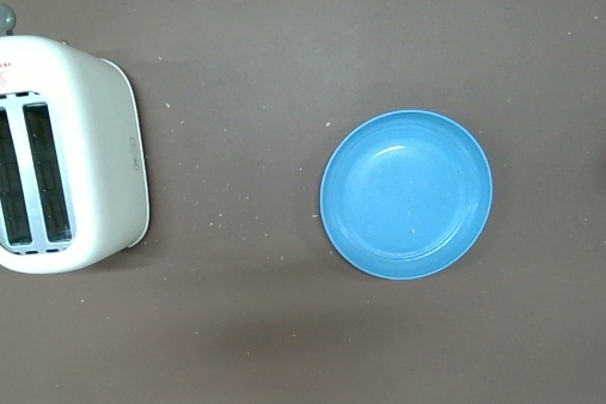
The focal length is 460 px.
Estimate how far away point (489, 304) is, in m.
0.59
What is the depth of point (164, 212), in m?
0.60
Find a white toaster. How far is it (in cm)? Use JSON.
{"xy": [46, 153], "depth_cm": 44.7}
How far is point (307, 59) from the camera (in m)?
0.54
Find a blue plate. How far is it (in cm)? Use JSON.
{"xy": [406, 194], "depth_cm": 55.9}
